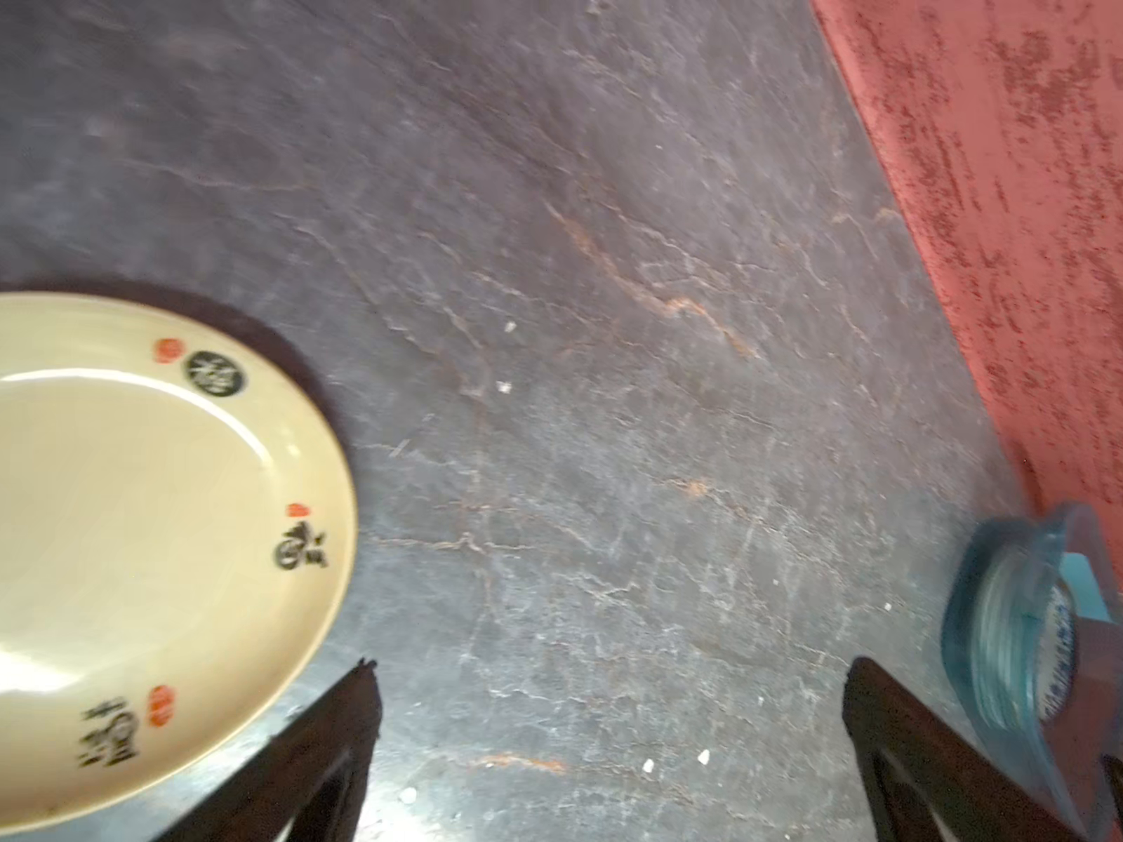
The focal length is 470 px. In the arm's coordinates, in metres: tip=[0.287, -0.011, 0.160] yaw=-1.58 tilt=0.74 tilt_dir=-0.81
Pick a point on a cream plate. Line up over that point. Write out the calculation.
Cream plate: at (151, 498)
Going straight down, the gripper lands at: (429, 542)
Error right in the image ~ -0.093 m
Error up in the image ~ 0.027 m
Image right, in the arm's axes = (cos(yaw), sin(yaw)) = (cos(-1.58), sin(-1.58)) = (-0.009, -1.000)
Image up, in the arm's axes = (-sin(yaw), cos(yaw)) = (1.000, -0.009)
Move = error right * image right + error up * image up = -0.093 * (-0.009, -1.000) + 0.027 * (1.000, -0.009) = (0.028, 0.093) m
Goal = tip + move = (0.287, -0.011) + (0.028, 0.093) = (0.315, 0.082) m
Length of the move = sqrt(0.028**2 + 0.093**2) = 0.097 m
Lined up already (within 0.02 m)? 0.097 >= 0.02, so no
